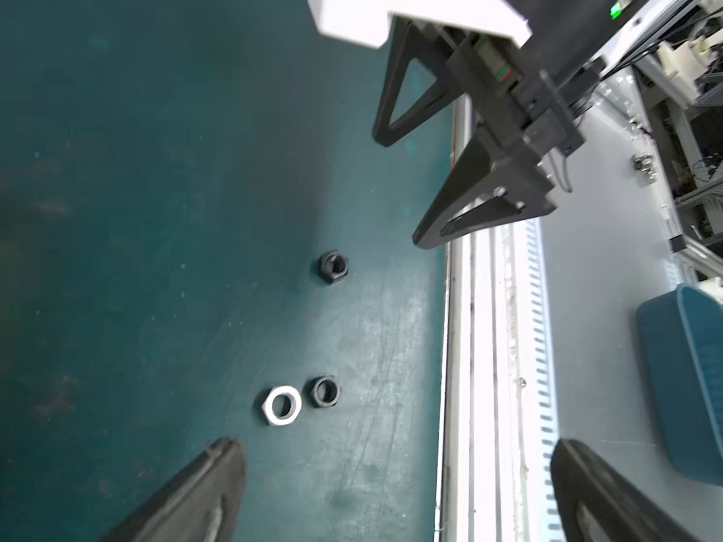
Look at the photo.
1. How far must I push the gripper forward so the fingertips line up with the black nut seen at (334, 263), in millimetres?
Still 194 millimetres.
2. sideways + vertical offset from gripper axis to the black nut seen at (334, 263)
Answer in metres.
Shift 0.056 metres to the left and 0.033 metres down.
